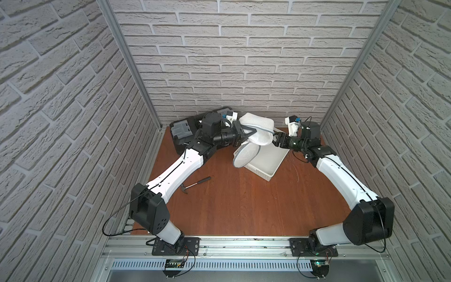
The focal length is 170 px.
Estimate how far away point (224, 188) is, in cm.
93.8
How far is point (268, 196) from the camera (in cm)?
91.0
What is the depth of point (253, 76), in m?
0.973
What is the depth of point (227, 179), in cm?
97.1
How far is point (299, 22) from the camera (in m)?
0.768
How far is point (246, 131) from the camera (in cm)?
69.8
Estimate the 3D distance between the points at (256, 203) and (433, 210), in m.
0.638
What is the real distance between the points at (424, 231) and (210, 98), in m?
1.124
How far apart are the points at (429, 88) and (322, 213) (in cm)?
64.2
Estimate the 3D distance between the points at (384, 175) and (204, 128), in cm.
81.2
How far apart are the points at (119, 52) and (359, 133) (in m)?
1.286
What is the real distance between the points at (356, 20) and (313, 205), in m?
0.891
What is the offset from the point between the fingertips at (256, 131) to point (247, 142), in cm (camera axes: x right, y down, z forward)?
-3.2, 4.2, 2.5
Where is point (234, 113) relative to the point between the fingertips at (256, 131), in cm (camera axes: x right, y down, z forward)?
-8.9, -8.0, 2.2
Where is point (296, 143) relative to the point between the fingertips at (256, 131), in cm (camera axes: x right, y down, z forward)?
16.3, 4.8, -0.4
